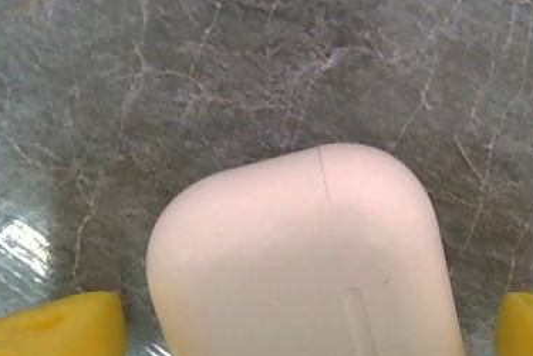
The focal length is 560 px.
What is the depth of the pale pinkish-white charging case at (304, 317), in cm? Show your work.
Physical span ≈ 4.2 cm
Opposite edges: (169, 345), (450, 289)
Span in the image = √((450 - 169)² + (345 - 289)²) = 287 px
Depth = focal length × physical span / span in the image = 560 × 4.2 / 287 = 8.2 cm
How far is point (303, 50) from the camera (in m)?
0.090
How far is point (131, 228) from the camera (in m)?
0.095
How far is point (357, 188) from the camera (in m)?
0.076
